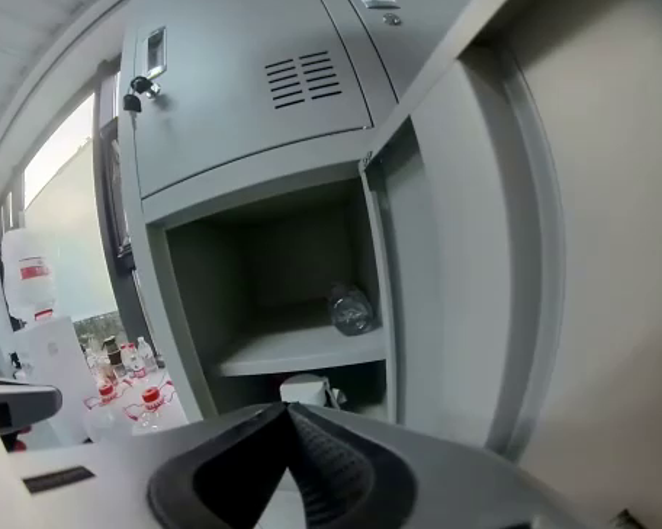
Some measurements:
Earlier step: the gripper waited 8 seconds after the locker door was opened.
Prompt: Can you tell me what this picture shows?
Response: A gripper points toward an open grey metal locker with a clear container on its shelf, while a water dispenser and a group of bottles stand off to the left near a window.

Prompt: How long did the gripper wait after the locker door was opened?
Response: The gripper waited 8 seconds after the locker door was opened.

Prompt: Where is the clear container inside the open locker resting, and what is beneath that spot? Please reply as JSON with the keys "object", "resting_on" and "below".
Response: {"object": "clear container", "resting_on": "locker shelf", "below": "white object in the lower compartment"}

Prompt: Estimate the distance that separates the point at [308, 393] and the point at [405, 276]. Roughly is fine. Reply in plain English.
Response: A straight line from the point at [308, 393] to the point at [405, 276] would be 0.21 meters long.

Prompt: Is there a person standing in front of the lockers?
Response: No, there is no person standing in front of the lockers.

